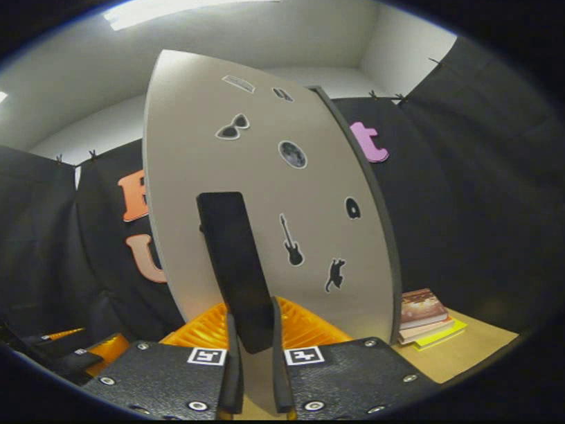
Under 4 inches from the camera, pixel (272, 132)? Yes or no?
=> no
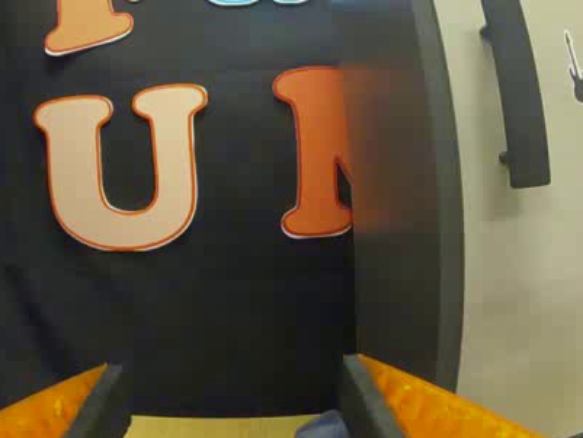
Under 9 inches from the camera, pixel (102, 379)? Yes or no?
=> yes
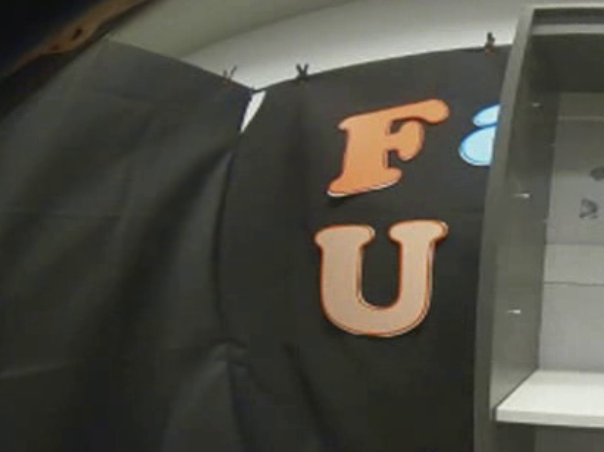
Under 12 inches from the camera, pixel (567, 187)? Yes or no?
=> no
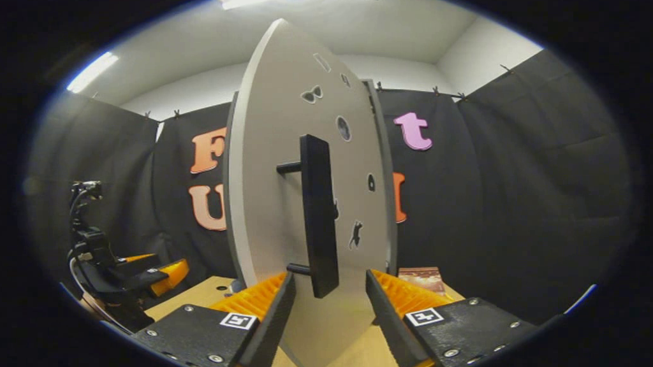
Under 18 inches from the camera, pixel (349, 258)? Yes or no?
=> yes
